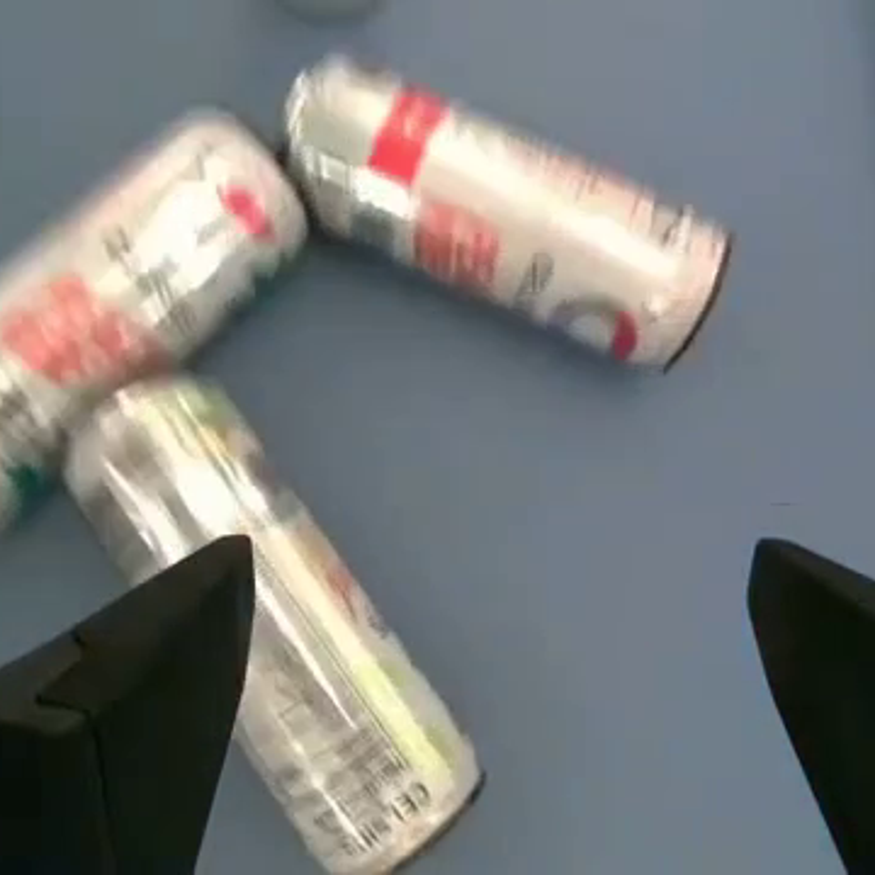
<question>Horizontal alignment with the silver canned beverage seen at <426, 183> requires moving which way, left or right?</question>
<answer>left</answer>
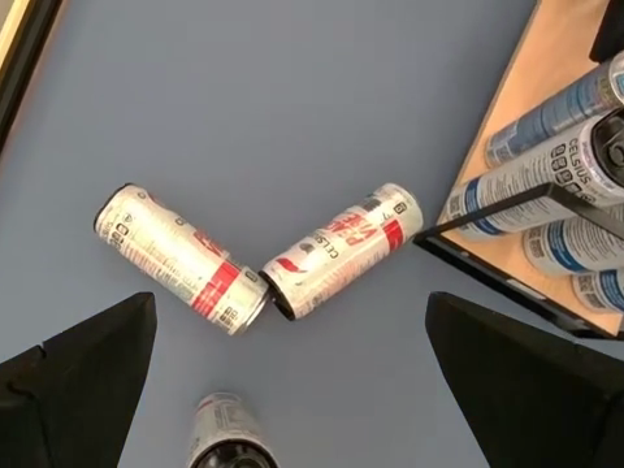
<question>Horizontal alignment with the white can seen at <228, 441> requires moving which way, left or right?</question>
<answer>left</answer>
